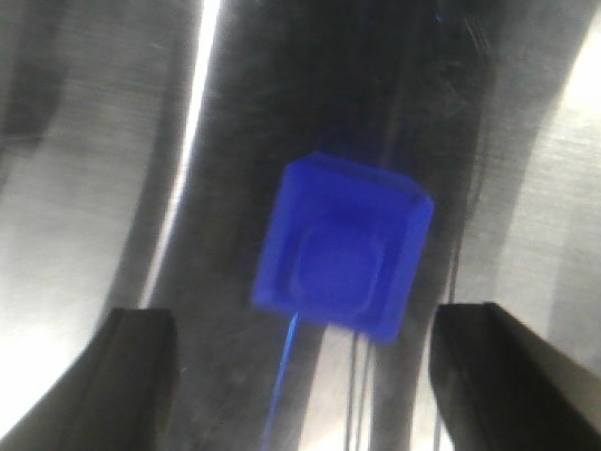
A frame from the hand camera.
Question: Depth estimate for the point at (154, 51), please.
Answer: Looks like 22.8 centimeters.

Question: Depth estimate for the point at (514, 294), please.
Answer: Looks like 22.9 centimeters.

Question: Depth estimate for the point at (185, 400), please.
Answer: Looks like 24.8 centimeters.

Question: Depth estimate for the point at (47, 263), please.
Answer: Looks like 24.4 centimeters.

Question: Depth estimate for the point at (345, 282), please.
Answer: Looks like 17.6 centimeters.

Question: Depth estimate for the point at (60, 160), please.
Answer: Looks like 23.7 centimeters.

